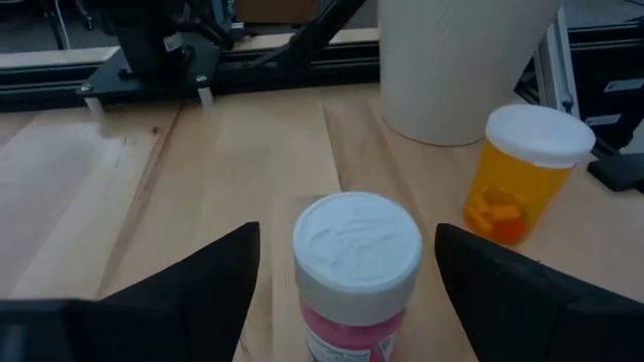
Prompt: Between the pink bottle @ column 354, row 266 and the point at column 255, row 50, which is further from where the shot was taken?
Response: The point at column 255, row 50

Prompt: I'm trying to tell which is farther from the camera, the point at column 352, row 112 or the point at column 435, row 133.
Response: The point at column 352, row 112

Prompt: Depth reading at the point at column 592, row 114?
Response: 15.4in

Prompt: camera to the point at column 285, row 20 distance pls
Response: 78.8in

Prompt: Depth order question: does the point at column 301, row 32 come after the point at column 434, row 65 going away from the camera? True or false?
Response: True

